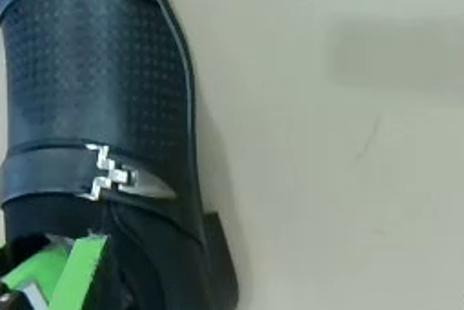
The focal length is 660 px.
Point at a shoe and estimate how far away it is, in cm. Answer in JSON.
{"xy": [100, 126], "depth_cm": 29.2}
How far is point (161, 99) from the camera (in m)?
0.30
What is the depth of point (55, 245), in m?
0.29
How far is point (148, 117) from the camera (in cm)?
29.9
